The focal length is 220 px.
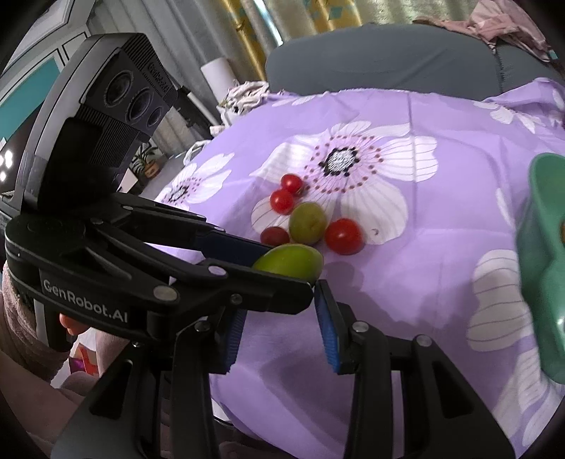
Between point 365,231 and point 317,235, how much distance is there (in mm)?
45

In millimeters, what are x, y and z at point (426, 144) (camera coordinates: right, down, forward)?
(166, -100, 198)

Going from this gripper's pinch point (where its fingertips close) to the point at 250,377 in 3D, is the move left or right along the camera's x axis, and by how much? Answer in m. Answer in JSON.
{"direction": "left", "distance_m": 0.022}

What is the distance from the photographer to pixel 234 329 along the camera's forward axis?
0.261ft

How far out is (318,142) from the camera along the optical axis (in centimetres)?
28.2

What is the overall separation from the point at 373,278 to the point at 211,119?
1500mm

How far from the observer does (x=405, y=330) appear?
0.378 ft

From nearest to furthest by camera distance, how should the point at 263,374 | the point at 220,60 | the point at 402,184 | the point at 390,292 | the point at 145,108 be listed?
1. the point at 145,108
2. the point at 263,374
3. the point at 390,292
4. the point at 402,184
5. the point at 220,60

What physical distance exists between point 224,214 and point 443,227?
22.2 centimetres

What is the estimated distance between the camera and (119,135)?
78mm

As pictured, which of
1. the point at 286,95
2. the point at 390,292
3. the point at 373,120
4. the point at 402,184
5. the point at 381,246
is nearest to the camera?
the point at 390,292

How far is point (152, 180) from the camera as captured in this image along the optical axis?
6.167ft

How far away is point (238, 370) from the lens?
0.117 m

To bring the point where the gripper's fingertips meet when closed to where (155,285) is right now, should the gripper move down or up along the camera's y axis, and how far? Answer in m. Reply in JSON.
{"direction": "up", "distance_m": 0.021}

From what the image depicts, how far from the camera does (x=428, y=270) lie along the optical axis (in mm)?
132

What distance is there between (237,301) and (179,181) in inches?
17.24

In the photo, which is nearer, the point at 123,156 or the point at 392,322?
the point at 123,156

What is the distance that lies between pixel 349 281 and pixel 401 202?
0.096 m

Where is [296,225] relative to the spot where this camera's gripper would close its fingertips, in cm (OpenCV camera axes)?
(1.0, -4.2, 6.4)

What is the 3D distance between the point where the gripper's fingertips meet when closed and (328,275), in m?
0.058

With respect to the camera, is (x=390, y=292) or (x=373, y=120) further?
(x=373, y=120)

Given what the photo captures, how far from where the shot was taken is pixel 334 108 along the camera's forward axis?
38.8cm

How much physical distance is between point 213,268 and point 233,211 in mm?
168

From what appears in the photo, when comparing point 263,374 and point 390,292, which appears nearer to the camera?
point 263,374

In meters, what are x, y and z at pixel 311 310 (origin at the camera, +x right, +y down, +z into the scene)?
(0.021, 0.061, 0.157)

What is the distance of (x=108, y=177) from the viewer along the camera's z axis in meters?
0.088

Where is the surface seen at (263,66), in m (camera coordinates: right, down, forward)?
(-0.114, -0.927, 0.965)
